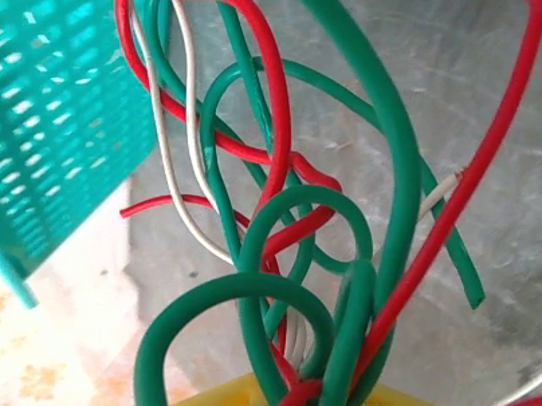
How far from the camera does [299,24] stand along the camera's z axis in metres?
0.158

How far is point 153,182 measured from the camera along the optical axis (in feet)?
1.182

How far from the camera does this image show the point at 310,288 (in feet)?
0.838

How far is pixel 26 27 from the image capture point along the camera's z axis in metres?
0.142

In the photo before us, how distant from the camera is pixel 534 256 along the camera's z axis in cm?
13.5

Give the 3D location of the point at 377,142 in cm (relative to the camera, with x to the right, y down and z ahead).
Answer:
(3.3, -1.9, 16.0)

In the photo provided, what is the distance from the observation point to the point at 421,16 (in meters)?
0.123

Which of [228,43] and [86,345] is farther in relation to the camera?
[86,345]

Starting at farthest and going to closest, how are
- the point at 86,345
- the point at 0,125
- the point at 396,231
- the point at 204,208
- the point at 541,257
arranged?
the point at 86,345
the point at 204,208
the point at 0,125
the point at 541,257
the point at 396,231

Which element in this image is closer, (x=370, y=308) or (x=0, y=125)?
(x=370, y=308)

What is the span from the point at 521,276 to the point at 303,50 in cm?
9.3

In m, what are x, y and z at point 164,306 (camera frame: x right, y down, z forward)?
(-0.115, 0.112, 0.577)

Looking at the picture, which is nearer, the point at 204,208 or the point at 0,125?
the point at 0,125

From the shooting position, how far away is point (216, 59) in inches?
8.15

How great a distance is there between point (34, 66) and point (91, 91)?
39mm

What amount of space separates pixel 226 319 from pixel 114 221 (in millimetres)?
115

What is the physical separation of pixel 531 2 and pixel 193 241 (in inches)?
11.54

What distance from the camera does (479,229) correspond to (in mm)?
146

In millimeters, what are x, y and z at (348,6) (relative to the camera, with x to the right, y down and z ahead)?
(21, -53, 139)

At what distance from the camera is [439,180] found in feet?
0.484

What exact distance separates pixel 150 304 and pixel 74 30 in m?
0.513

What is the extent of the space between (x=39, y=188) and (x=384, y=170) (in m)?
0.130

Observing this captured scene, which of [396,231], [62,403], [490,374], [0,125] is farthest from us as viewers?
[62,403]
